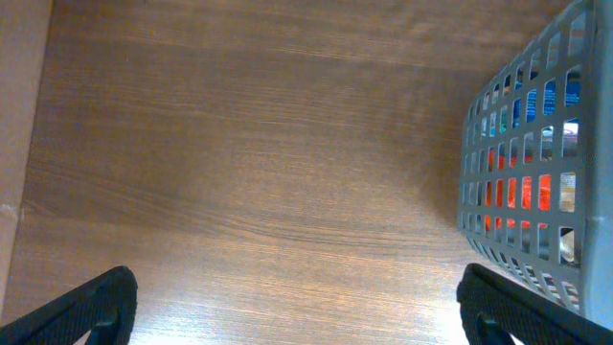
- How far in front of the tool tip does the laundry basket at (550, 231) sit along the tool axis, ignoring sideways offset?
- 94 millimetres
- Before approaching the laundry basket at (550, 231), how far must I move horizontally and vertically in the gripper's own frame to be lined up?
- 159 millimetres right / 50 millimetres down
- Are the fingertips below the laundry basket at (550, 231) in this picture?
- yes
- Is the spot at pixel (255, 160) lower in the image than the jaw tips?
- no
